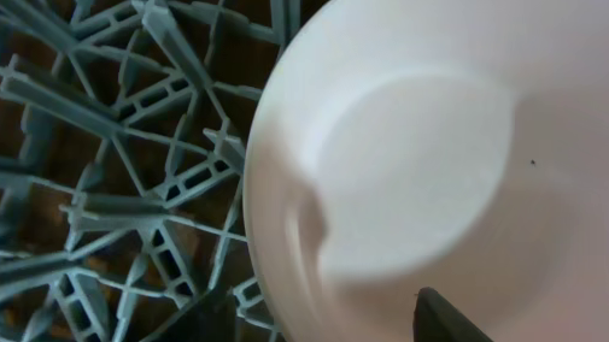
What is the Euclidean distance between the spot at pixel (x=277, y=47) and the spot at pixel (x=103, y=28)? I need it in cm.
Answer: About 9.7 centimeters
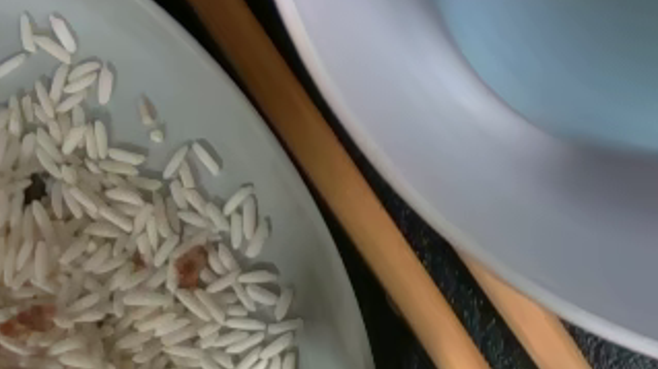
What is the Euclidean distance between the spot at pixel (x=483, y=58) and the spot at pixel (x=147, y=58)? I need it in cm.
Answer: About 5.5 centimeters
